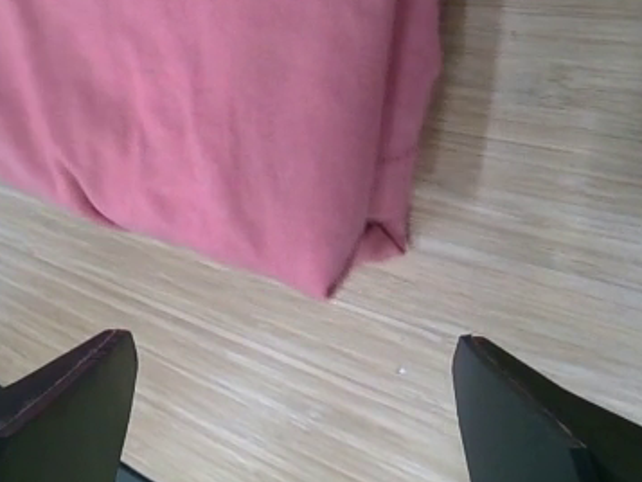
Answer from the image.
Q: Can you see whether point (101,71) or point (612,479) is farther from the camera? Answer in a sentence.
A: That would be point (101,71).
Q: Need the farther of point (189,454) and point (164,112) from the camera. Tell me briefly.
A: Probably point (189,454).
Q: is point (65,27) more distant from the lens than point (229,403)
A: nope
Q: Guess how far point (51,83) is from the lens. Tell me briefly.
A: Close to 9.0 inches.
